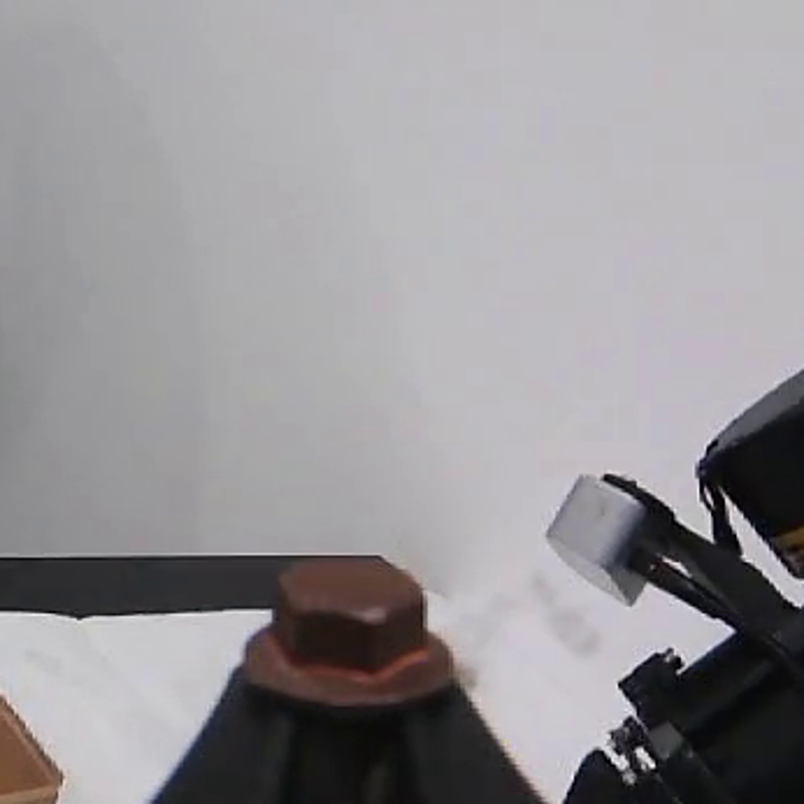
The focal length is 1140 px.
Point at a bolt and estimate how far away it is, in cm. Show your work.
Position in the image: (345, 612)
Edges: (275, 615), (424, 615)
Size in pixels = 424 - 275 = 149 px
Real size ≈ 1.3 cm
Depth = focal length · real size / size in pixels = 1140 · 1.3 / 149 = 9.9 cm
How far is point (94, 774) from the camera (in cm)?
53.8
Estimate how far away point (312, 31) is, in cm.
98.8
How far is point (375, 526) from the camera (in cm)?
94.5
